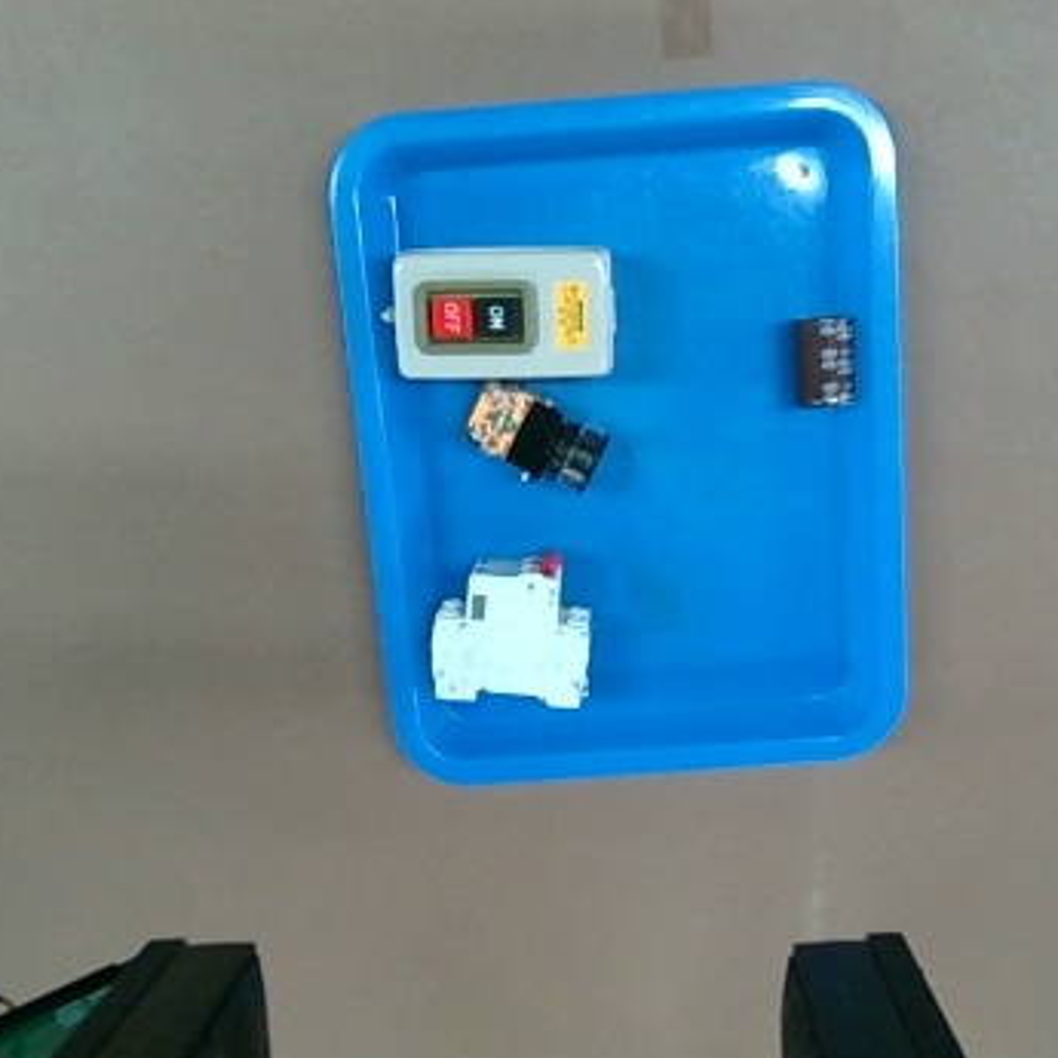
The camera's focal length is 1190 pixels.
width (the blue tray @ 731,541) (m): 0.264
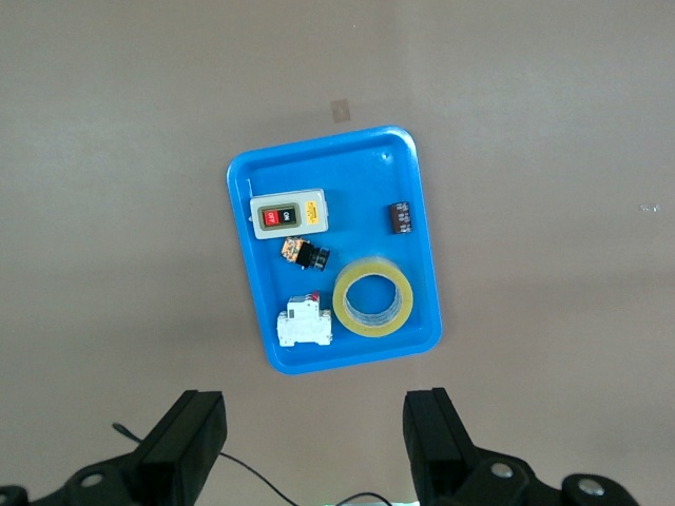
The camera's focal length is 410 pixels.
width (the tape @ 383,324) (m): 0.116
